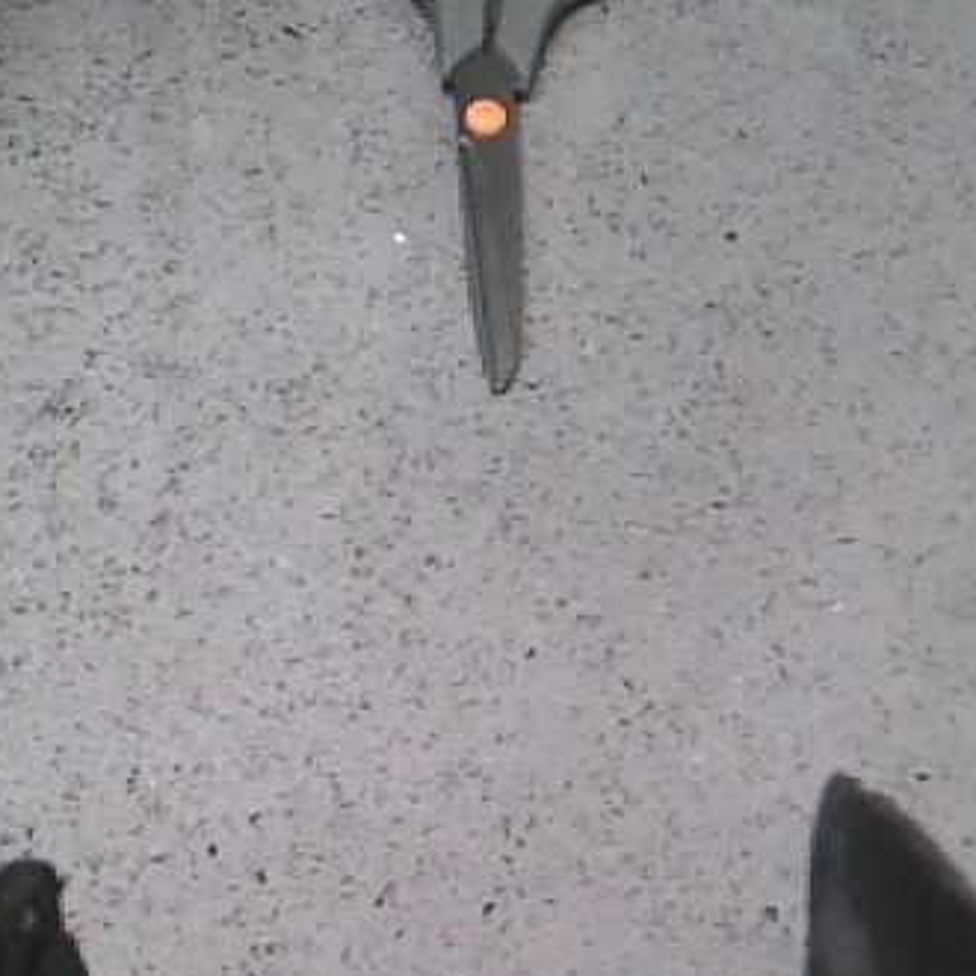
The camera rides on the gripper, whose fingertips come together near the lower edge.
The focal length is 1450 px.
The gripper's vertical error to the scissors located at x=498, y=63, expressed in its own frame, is 58 millimeters up.
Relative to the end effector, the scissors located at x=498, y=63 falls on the right.
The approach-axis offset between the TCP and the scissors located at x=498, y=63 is 297 millimeters.
